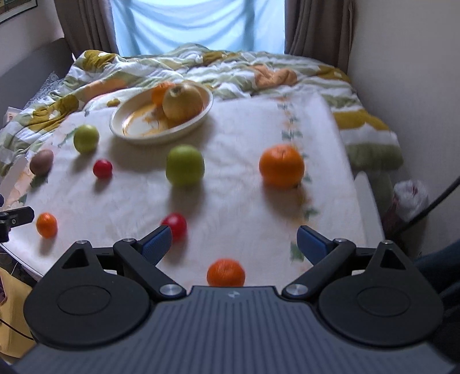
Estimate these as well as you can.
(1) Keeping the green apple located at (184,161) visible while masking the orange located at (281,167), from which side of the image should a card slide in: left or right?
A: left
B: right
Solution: B
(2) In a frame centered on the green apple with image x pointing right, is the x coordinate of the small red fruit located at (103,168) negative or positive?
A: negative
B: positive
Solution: A
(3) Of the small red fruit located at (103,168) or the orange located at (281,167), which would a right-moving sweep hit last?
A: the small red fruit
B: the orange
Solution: B
